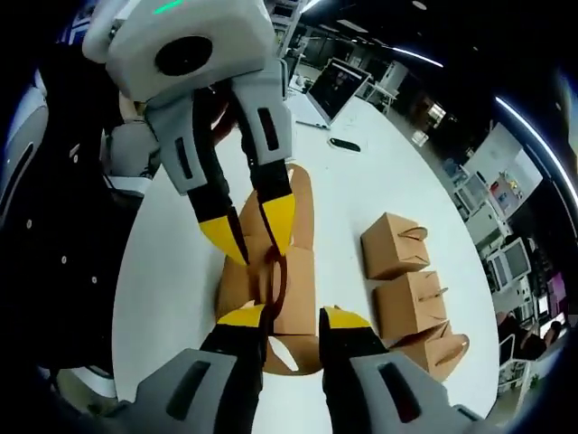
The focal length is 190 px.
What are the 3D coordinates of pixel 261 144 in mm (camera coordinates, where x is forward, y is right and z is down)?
(106, -19, -44)

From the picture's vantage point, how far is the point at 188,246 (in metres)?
0.251

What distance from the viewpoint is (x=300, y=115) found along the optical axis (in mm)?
626

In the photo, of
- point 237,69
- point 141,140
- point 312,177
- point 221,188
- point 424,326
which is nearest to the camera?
point 237,69

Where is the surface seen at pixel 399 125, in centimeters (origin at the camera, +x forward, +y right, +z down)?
(449.8, 312.7, -274.2)

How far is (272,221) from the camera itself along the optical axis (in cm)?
12.5

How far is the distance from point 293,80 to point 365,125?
1.959ft

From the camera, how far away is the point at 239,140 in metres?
0.434

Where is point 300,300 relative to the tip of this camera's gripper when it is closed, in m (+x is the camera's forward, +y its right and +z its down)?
(0.045, -0.005, 0.024)

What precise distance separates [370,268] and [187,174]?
1.040 feet

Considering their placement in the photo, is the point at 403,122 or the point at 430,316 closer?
the point at 430,316

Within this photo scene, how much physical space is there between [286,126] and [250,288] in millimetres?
140

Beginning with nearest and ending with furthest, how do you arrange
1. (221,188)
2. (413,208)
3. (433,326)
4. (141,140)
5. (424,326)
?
(221,188) < (424,326) < (433,326) < (413,208) < (141,140)

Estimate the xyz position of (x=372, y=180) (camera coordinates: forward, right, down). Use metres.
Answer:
(0.523, 0.234, -0.112)

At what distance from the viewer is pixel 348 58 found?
4101 millimetres

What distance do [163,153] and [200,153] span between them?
2.5cm

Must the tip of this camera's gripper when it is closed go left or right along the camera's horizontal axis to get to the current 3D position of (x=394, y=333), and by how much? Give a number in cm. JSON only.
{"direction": "right", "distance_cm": 14.7}

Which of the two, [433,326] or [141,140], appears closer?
[433,326]

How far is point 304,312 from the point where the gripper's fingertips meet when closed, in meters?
0.054

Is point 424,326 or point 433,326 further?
point 433,326

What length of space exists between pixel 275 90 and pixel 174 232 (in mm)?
255

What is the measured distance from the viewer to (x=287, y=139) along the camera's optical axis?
107 millimetres

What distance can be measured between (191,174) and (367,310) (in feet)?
1.033

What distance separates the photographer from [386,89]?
4.223m

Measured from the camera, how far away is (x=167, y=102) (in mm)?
79

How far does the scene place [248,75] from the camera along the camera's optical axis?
85 millimetres

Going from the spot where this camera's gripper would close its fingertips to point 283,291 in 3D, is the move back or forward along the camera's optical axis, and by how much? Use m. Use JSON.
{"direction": "forward", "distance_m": 0.033}
